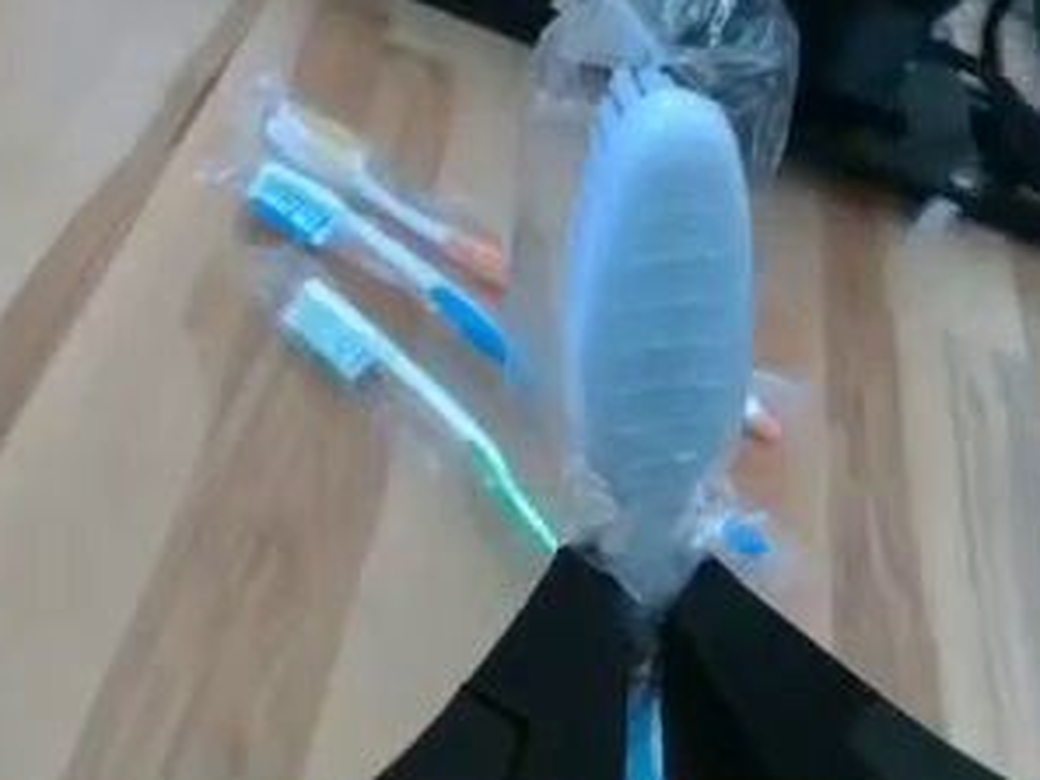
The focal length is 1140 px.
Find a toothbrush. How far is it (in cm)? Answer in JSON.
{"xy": [323, 316], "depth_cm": 32.0}
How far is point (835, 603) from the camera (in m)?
0.33
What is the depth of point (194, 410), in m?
0.29
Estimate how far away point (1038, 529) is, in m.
0.37
